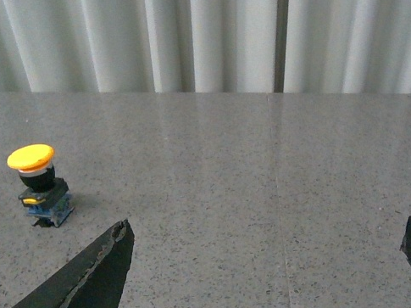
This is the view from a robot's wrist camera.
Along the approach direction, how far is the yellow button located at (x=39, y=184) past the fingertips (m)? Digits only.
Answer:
0.180
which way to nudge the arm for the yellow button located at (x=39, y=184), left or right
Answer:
left
